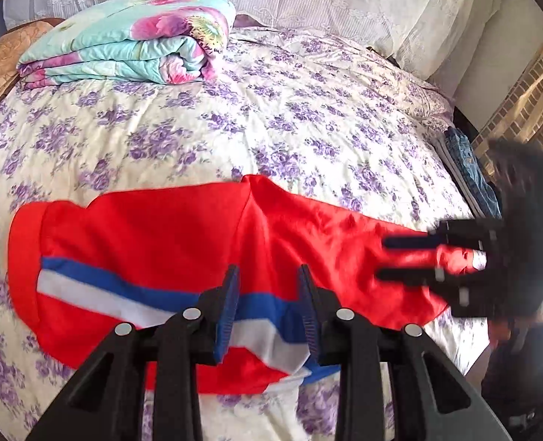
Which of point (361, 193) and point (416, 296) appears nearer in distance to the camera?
point (416, 296)

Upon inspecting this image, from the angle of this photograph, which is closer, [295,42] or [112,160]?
[112,160]

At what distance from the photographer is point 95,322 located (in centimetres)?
10.8

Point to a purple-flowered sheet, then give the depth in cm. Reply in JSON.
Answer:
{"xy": [270, 112], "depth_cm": 34.9}

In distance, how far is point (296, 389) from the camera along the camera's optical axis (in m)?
0.145

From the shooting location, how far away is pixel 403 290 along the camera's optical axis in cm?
23.5

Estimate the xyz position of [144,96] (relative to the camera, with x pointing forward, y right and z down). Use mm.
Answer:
(263, -186, -181)

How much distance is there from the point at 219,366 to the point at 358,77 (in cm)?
75.5

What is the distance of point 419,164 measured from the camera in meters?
0.480

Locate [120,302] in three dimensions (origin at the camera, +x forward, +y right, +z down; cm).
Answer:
(12.3, -10.2, 5.6)

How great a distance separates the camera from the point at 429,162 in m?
0.494

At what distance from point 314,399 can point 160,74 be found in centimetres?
45.0

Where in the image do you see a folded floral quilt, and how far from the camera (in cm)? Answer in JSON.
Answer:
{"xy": [132, 42], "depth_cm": 23.3}

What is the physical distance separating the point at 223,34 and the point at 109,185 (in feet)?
1.057

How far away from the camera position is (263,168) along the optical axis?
0.893ft

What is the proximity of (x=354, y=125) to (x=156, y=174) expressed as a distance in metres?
0.393

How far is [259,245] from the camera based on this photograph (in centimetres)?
19.4

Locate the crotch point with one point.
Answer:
(249, 181)

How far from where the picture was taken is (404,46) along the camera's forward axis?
21.49 inches
